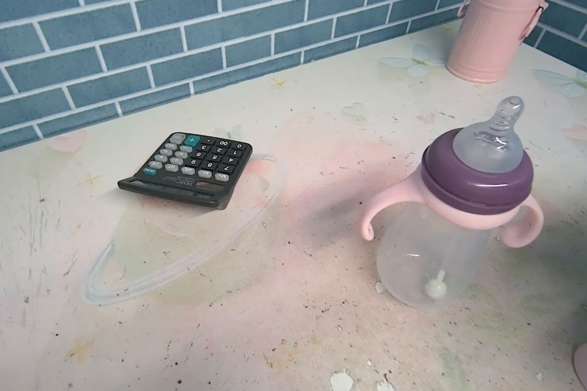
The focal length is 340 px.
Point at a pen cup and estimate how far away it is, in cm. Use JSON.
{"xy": [500, 18], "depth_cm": 48.5}
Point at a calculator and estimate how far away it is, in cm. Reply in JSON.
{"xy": [191, 170], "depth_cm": 40.5}
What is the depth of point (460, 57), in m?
0.546
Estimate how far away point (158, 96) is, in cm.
55.9
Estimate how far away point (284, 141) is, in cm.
46.9
